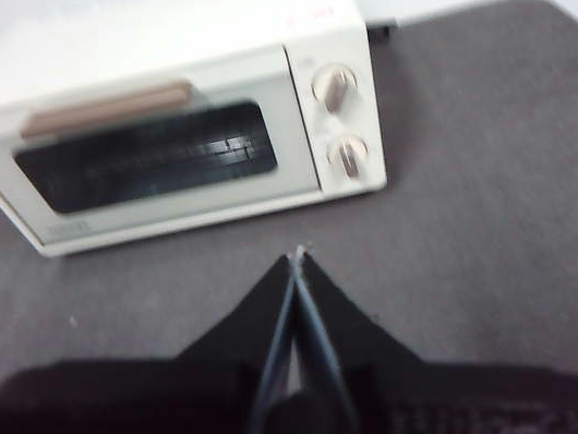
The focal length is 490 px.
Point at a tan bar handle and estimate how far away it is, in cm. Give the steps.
Position in the image: (172, 95)
Edges: (21, 129), (190, 91)
Size in the image = sqrt((190 - 21)^2 + (129 - 91)^2) = 173 px
Physical size ≈ 13.5 cm
Distance from the camera = focal length * physical size / size in the image = 490 * 13.5 / 173 = 38.2 cm
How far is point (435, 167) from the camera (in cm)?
52.9
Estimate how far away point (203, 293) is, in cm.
46.3
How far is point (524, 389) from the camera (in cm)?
5.5
